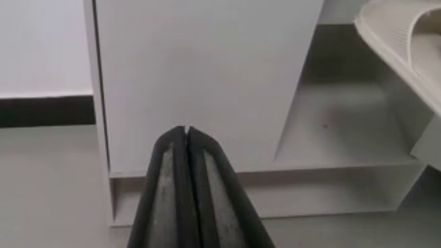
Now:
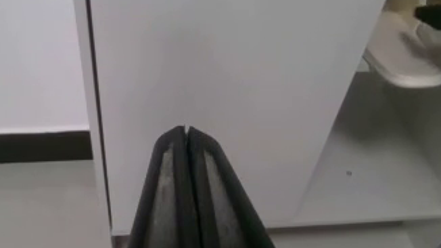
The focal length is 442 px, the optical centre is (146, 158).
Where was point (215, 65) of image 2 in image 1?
[199, 7]
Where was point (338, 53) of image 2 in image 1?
out of view
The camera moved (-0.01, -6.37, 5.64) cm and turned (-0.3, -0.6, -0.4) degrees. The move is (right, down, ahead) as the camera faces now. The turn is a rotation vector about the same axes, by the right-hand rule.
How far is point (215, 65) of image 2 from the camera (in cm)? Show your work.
In image 1: (199, 7)
Lens distortion: small
Corrected for the turn = (199, 7) rotated by (0.3, 0.6, 0.4) degrees = (205, 5)
Shift in y = 5 - 65 = -60 px
Pixels from centre = 5 - 158 = -153 px
Depth = (focal length × move down - pixels from centre × move ahead) / shift = (442 × (-6.37) - (-153) × 5.64) / (-60) = (-2815.54 - (-862.92)) / (-60) = -1952.62 / (-60) = 32.5 cm
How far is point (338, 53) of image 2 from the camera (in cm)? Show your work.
In image 1: out of view, so can't triangulate
Estimated depth ≈ 32.1 cm
